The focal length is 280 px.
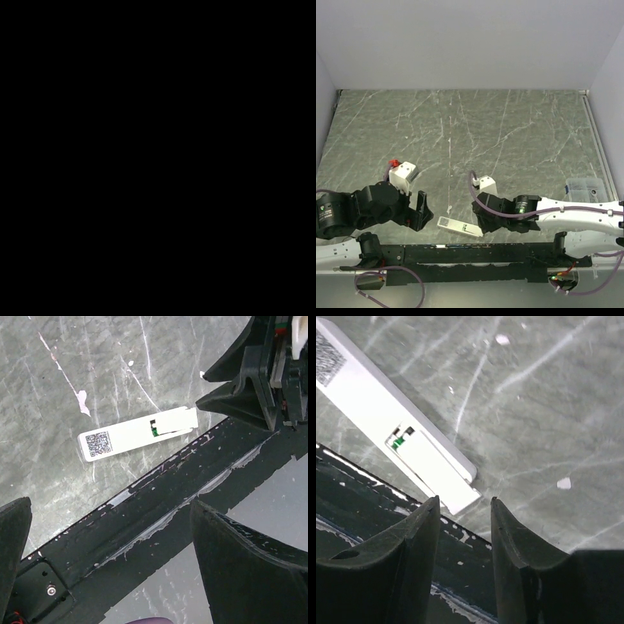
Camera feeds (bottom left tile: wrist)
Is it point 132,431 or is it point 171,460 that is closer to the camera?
point 132,431

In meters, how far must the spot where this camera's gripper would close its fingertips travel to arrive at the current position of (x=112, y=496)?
0.211

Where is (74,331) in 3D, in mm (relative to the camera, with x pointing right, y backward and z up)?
(-98, -331, 170)

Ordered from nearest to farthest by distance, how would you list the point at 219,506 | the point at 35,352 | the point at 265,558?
the point at 265,558 < the point at 35,352 < the point at 219,506

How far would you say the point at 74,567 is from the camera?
0.336m

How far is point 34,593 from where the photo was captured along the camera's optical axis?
0.313 m

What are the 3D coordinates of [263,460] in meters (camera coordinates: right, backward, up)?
(0.165, -0.444, 0.014)

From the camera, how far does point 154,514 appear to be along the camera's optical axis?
0.378m

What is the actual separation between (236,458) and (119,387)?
0.667 feet

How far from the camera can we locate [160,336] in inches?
14.84

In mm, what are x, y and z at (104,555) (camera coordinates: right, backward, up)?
(-65, -351, -109)

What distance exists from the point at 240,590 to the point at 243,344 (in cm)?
21.6

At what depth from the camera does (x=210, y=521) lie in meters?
0.119

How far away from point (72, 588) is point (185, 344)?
35.8 centimetres

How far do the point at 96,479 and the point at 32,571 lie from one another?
0.437 feet

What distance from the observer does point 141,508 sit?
371 millimetres

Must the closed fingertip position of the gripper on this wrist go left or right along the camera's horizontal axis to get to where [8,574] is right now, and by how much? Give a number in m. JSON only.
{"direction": "left", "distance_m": 0.038}

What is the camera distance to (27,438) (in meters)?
0.312

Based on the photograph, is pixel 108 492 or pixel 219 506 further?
pixel 219 506

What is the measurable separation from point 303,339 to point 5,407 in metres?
0.289

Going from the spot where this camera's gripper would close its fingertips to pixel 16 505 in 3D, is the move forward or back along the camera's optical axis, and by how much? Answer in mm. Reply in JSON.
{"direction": "back", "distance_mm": 25}

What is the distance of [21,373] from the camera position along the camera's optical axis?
0.307 m

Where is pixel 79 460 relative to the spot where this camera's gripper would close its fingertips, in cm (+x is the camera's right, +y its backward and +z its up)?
(-6.9, -19.0, 3.1)

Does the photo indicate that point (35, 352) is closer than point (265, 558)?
No

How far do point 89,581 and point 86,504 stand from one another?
3.84 inches

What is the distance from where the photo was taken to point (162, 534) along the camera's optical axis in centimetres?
37.9

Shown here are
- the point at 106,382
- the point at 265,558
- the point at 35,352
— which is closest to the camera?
the point at 265,558
